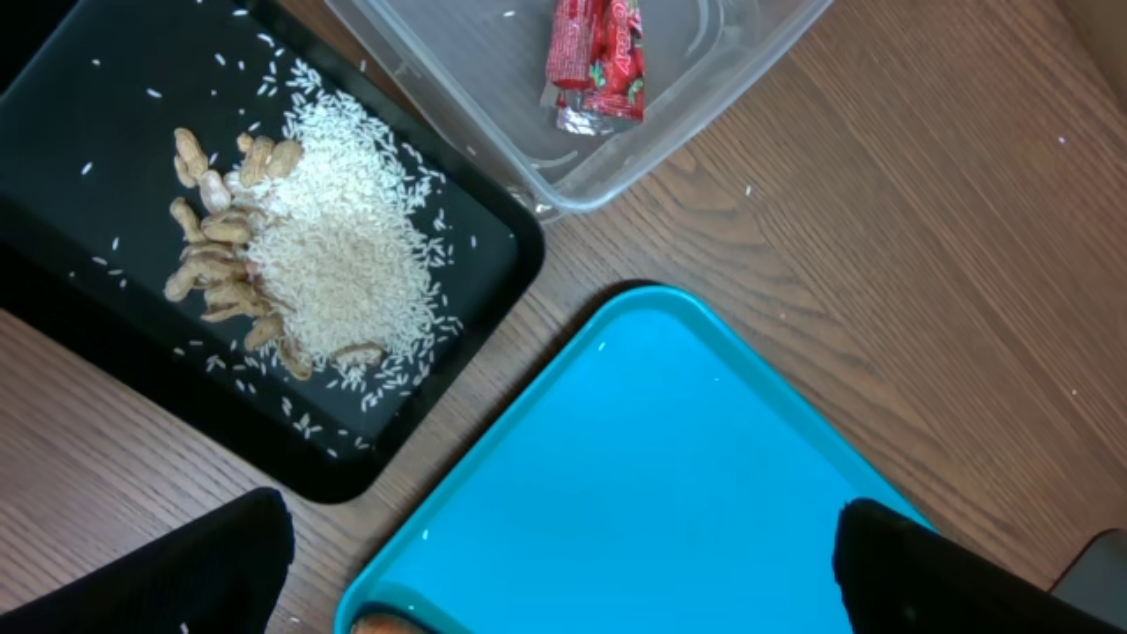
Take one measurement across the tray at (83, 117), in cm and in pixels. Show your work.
Real size ≈ 19.4 cm
Edges: (118, 378), (357, 71)
Size in the image = √((357 − 118)² + (378 − 71)²) = 389 px
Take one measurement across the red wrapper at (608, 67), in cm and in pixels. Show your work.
Real size ≈ 4.7 cm
Edges: (548, 67), (643, 67)
Size in the image = 643 − 548 = 95 px
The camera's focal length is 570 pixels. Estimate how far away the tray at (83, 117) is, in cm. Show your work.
Depth = focal length × real size / size in the image = 570 × 19.4 / 389 = 28.4 cm
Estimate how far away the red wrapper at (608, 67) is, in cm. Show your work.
Depth = focal length × real size / size in the image = 570 × 4.7 / 95 = 28.2 cm
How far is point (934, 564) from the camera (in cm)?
7.2
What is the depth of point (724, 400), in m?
0.36
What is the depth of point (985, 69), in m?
0.37
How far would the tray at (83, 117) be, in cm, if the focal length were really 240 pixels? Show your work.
Depth = focal length × real size / size in the image = 240 × 19.4 / 389 = 12.0 cm
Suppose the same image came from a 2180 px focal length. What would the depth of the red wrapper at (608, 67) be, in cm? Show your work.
Depth = focal length × real size / size in the image = 2180 × 4.7 / 95 = 107.9 cm
